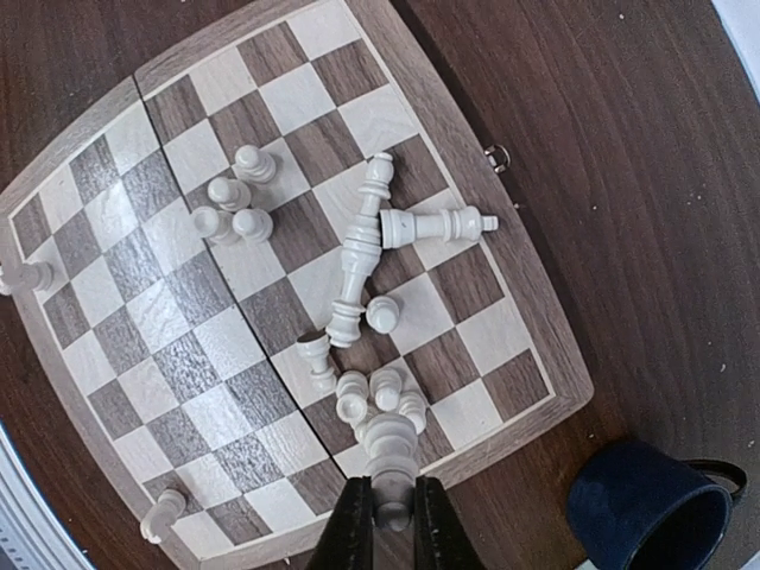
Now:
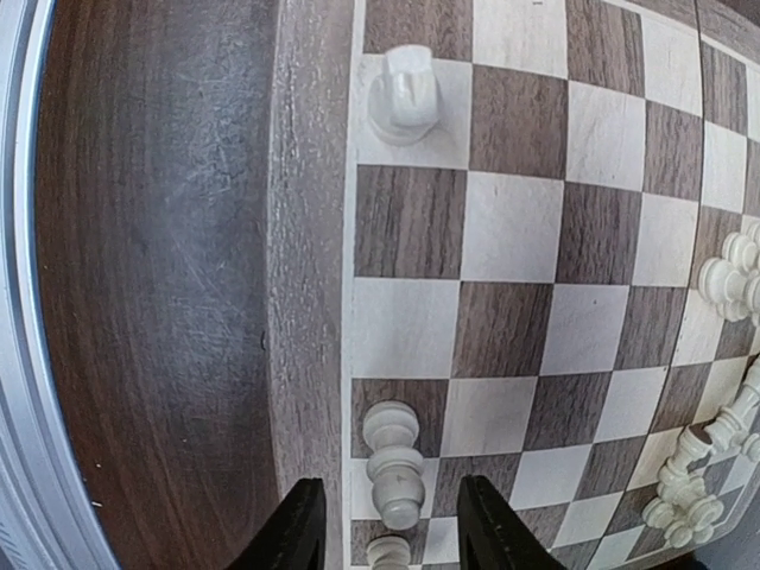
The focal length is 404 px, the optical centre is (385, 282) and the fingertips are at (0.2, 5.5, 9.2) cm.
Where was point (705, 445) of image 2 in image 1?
[312, 344]
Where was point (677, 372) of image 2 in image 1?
[249, 302]
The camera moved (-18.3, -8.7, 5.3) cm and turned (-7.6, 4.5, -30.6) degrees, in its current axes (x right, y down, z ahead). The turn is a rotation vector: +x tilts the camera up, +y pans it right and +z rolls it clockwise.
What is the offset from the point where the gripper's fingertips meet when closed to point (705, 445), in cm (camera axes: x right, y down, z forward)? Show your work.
In image 1: (312, 344)
Lens distortion: too large to triangulate
Depth ≈ 11.9 cm
Right of the camera ≈ 13.1 cm
Down from the camera ≈ 6.7 cm
Offset = (right, down, depth) − fingertips = (13.1, 6.7, 11.9) − (0.2, 5.5, 9.2) = (12.9, 1.2, 2.7) cm
Would closing now pinch that exact spot? no
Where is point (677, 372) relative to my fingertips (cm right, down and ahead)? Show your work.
In image 1: (249, 302)
Lens distortion: too large to triangulate
Depth ≈ 12.6 cm
Right of the camera ≈ 11.4 cm
Down from the camera ≈ 3.5 cm
Offset = (right, down, depth) − fingertips = (11.4, 3.5, 12.6) − (0.2, 5.5, 9.2) = (11.2, -2.0, 3.4) cm
Would closing now pinch that exact spot? no
